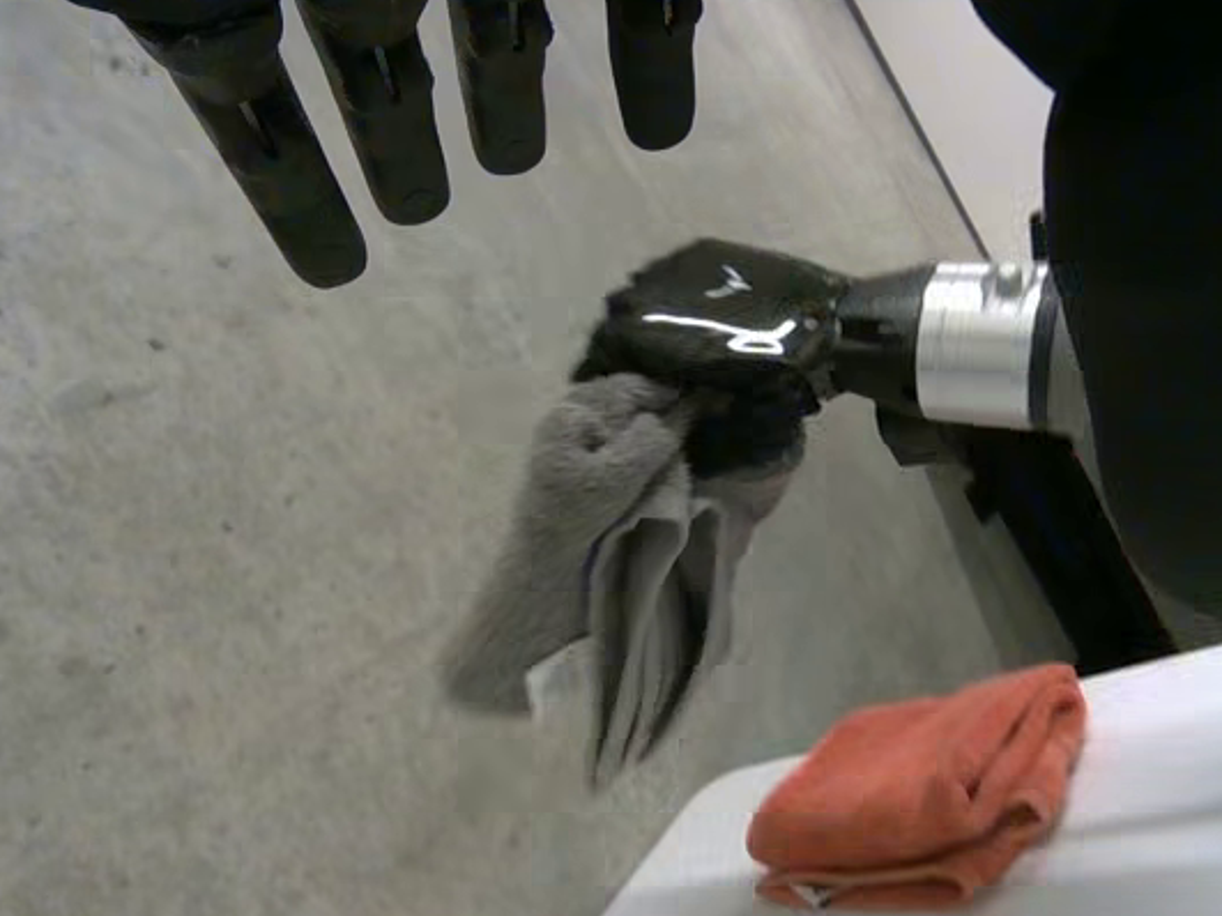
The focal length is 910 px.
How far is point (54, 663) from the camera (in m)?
0.562
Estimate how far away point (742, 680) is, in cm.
106.8
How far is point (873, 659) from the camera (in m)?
1.313
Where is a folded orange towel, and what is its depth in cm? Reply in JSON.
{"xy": [930, 795], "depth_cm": 54.7}
